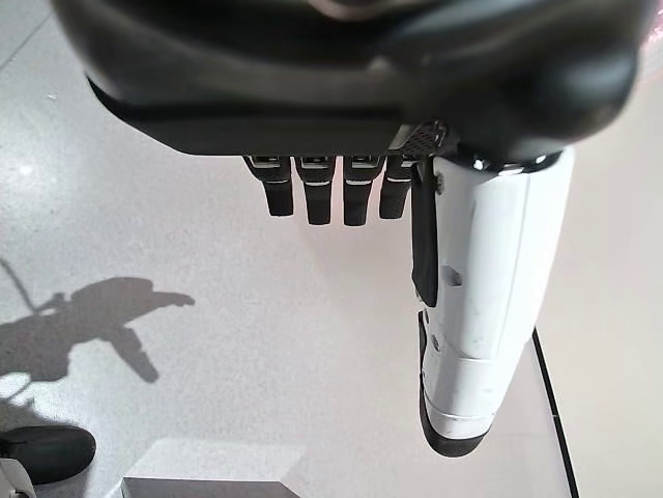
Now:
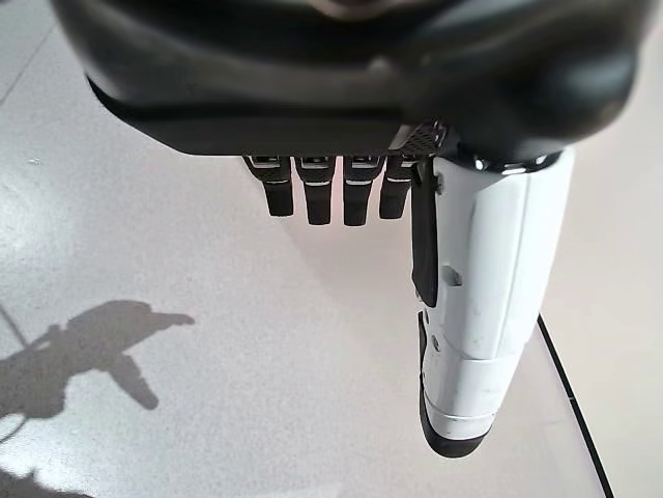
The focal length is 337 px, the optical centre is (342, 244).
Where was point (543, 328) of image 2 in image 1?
[535, 340]
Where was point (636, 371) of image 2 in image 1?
[623, 394]
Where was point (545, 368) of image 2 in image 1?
[532, 380]
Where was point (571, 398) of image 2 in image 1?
[554, 413]
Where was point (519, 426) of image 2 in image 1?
[496, 431]
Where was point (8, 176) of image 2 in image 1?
[26, 107]
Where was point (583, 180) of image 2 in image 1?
[596, 196]
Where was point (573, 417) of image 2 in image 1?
[554, 432]
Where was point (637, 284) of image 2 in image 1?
[636, 307]
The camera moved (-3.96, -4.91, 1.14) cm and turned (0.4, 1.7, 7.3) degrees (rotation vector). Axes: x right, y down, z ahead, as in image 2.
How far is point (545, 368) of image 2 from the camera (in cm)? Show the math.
In image 1: (532, 380)
Lens distortion: small
Without the rotation = (532, 380) rotated by (-0.4, -1.7, -7.3) degrees = (535, 356)
Shift in y = 356 - 368 = -12 px
Pixels from centre = 356 - 244 = 112 px
Depth = (focal length * move down - pixels from centre * move ahead) / shift = (337 * (-4.91) - 112 * 1.14) / (-12) = (-1654.67 - 127.68) / (-12) = -1782.35 / (-12) = 148.5 cm
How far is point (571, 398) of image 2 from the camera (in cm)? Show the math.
In image 1: (554, 413)
Lens distortion: small
Without the rotation = (554, 413) rotated by (-0.4, -1.7, -7.3) degrees = (560, 385)
Shift in y = 385 - 398 = -13 px
Pixels from centre = 385 - 244 = 141 px
Depth = (focal length * move down - pixels from centre * move ahead) / shift = (337 * (-4.91) - 141 * 1.14) / (-13) = (-1654.67 - 160.74) / (-13) = -1815.41 / (-13) = 139.6 cm
